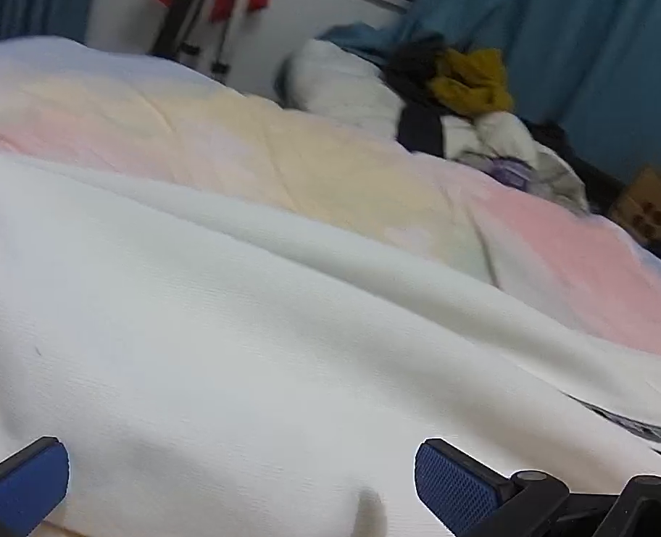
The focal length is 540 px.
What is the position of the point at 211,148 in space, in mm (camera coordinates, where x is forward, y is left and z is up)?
(504, 112, 117)

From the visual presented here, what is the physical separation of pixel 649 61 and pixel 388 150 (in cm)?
164.7

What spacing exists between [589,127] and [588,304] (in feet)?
4.896

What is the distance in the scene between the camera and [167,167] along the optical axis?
1.410 feet

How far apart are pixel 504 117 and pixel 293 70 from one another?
1.802 feet

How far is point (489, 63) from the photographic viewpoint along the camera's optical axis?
4.711 ft

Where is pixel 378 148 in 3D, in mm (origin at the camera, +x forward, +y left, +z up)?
(676, -63, 151)

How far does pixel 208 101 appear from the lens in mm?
586

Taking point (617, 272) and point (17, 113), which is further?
point (617, 272)

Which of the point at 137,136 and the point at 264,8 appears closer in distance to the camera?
the point at 137,136

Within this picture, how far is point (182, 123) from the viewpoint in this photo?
20.31 inches

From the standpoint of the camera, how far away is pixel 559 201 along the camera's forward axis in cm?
133.3

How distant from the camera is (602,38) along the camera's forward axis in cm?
164.2

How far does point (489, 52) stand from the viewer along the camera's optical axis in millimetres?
1462

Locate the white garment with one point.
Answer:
(165, 316)

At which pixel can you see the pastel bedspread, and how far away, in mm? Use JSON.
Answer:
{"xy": [309, 148], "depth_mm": 610}

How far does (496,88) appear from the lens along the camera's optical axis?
1338 mm

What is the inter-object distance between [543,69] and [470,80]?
543 mm
